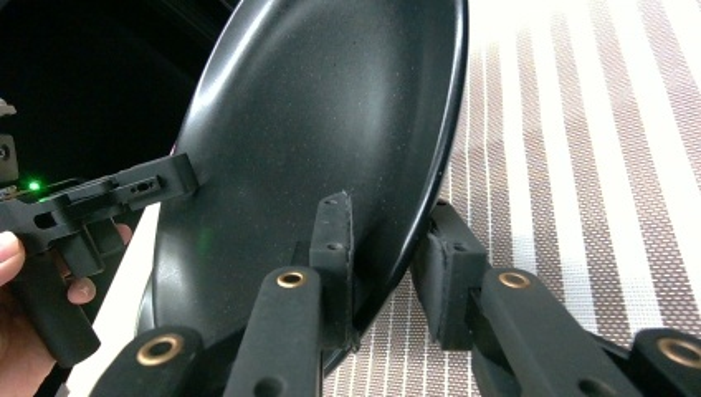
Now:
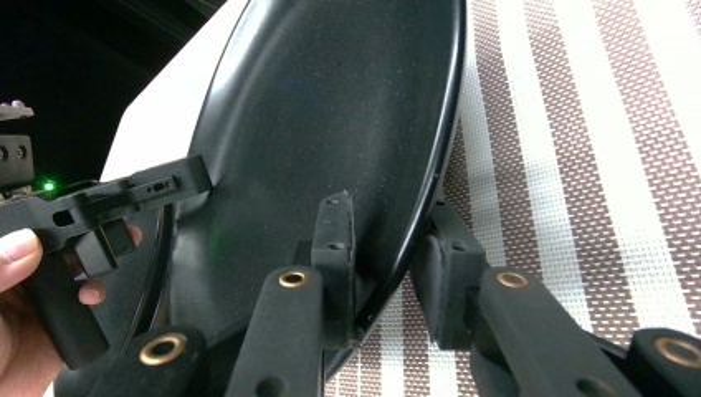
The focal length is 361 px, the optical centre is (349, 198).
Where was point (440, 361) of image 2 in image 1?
hidden
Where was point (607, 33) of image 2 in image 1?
out of view
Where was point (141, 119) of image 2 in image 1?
hidden
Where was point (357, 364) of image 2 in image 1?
hidden
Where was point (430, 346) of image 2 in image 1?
hidden
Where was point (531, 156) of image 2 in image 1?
[673, 191]
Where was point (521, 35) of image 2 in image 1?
[656, 91]
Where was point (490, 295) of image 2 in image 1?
on the gripper
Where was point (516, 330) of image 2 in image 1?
on the gripper
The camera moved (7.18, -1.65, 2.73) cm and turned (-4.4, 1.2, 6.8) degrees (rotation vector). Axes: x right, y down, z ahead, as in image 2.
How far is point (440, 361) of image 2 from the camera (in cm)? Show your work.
In image 1: hidden, so can't triangulate
Depth: about 13.5 cm
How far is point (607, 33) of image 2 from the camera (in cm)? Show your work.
In image 1: out of view, so can't triangulate
Depth: about 13.1 cm
